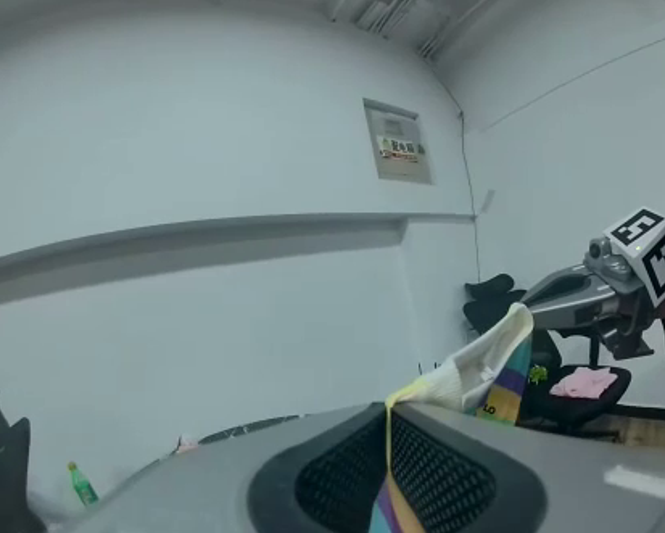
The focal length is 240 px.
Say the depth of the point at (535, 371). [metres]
0.94 meters, roughly.
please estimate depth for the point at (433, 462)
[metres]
The camera is 0.07 meters from the point at (433, 462).
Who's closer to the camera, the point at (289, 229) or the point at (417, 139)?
Closer: the point at (289, 229)
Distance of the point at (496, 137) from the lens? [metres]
About 1.41 meters from the camera.
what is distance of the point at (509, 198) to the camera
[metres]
1.37 meters, roughly.
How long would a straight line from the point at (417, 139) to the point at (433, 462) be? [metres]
approx 1.78 meters
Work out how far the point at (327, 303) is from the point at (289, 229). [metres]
They're about 0.41 meters apart.
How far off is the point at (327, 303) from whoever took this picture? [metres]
It's about 1.22 meters away.
